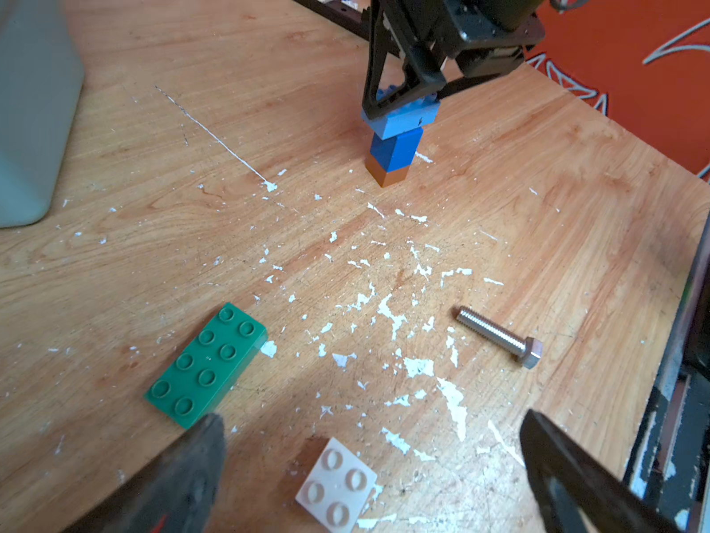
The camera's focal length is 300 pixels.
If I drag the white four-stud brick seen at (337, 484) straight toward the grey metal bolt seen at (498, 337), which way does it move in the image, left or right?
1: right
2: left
1: right

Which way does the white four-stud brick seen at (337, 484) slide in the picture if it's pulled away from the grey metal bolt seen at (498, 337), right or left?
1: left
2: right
1: left

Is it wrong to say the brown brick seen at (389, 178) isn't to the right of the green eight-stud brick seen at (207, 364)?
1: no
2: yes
2: yes

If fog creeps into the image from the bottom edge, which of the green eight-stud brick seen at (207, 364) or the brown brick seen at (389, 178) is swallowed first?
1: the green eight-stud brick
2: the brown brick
1: the green eight-stud brick

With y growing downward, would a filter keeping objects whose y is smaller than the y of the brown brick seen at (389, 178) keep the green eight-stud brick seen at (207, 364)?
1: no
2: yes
1: no

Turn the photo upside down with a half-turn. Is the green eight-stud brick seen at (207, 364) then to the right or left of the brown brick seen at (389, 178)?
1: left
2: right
2: right

